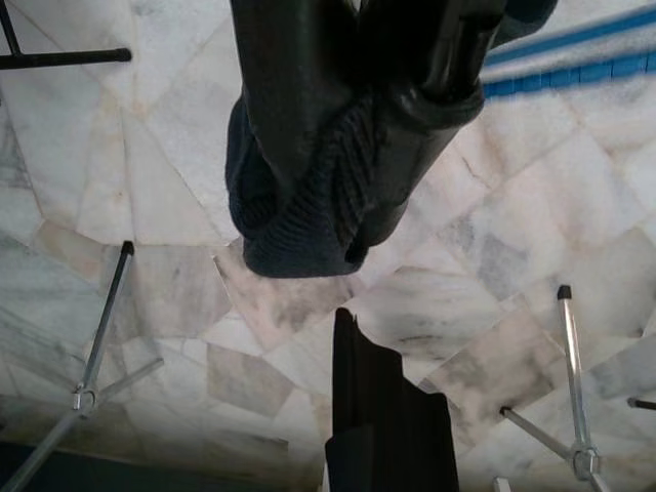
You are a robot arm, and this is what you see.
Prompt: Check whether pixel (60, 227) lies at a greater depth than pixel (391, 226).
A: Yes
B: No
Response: A

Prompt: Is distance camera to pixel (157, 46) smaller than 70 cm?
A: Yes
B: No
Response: B

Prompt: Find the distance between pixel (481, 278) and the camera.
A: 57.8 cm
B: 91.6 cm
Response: B

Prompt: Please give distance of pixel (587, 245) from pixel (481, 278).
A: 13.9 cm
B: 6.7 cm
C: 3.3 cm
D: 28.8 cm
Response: D

